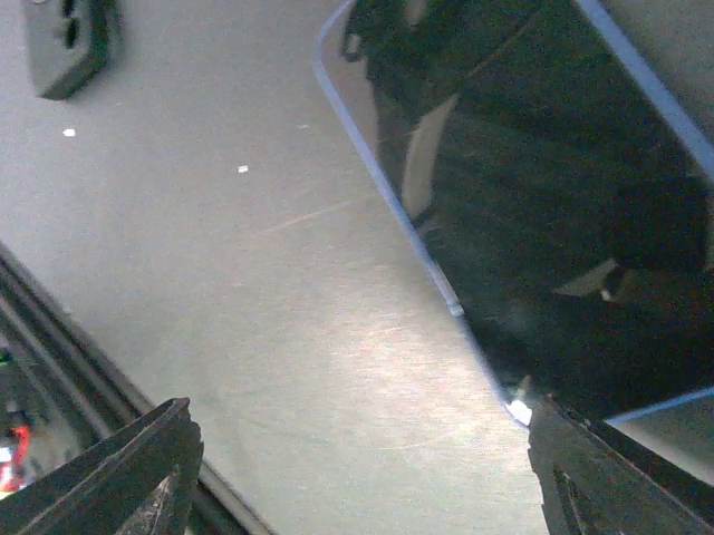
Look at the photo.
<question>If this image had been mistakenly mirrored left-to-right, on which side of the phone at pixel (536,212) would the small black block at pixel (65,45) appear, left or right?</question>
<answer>right</answer>
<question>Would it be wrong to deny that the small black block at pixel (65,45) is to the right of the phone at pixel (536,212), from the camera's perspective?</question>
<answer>no</answer>
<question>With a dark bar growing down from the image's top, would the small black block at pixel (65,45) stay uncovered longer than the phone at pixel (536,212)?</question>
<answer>no</answer>
